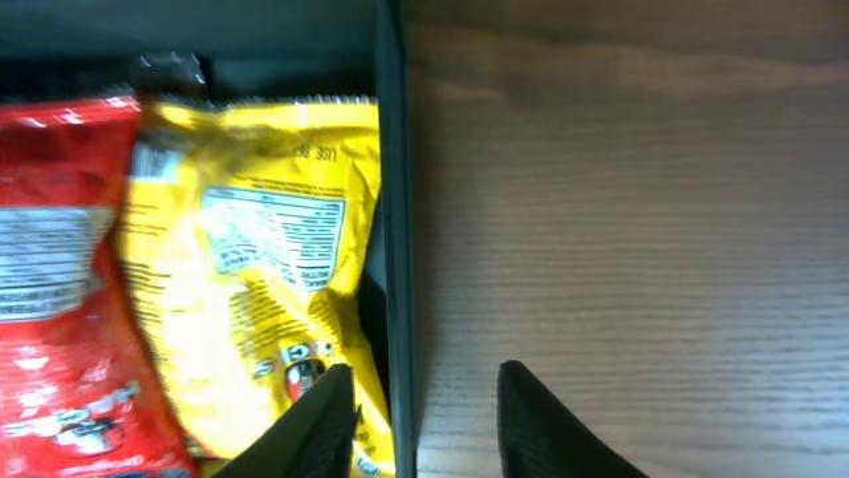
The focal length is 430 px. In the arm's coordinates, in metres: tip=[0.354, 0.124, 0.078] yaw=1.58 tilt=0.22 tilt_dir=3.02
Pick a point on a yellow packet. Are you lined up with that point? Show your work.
Yellow packet: pixel (246, 225)
Where the gripper would land: (415, 275)
Offset right in the picture ≈ -0.052 m
Offset up in the picture ≈ 0.030 m
Picture right, in the arm's axes = (cos(yaw), sin(yaw)) = (cos(1.58), sin(1.58)) = (-0.009, 1.000)
Picture up, in the arm's axes = (-sin(yaw), cos(yaw)) = (-1.000, -0.009)
Move = offset right × picture right + offset up × picture up = -0.052 × (-0.009, 1.000) + 0.030 × (-1.000, -0.009) = (-0.030, -0.052) m
Goal = tip + move = (0.354, 0.124) + (-0.030, -0.052) = (0.324, 0.072) m
Length of the move = √((-0.030)² + (-0.052)²) = 0.060 m
Lined up (within 0.02 m)? 0.060 ≥ 0.02, so no
